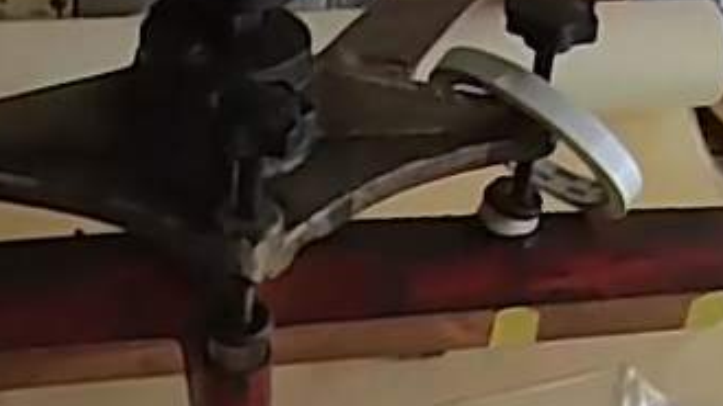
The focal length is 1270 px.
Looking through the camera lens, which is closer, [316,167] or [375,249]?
[316,167]

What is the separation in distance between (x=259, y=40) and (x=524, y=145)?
4.46 inches

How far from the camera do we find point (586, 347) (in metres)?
0.576

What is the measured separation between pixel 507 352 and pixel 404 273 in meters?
0.105

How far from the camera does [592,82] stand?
77.5 cm

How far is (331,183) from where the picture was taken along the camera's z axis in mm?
437

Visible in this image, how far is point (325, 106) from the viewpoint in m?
0.458

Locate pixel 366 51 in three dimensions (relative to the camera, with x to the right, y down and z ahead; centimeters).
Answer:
(0.3, -6.8, 56.9)

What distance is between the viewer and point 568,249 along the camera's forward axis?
52.6 centimetres

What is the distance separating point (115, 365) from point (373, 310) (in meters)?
0.107

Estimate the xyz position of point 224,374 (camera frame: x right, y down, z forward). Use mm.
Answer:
(-46, 57, 431)

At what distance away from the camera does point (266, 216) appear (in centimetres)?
40.3

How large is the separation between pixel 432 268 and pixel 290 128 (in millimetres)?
153

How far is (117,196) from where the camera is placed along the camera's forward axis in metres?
0.424

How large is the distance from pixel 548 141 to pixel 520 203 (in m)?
0.036

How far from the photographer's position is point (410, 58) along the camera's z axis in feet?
1.836

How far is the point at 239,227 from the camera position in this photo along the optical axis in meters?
0.400

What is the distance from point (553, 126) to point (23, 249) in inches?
7.95

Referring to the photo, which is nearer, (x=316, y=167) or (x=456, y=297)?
(x=316, y=167)

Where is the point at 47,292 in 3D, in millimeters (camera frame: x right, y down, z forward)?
(-118, 33, 482)
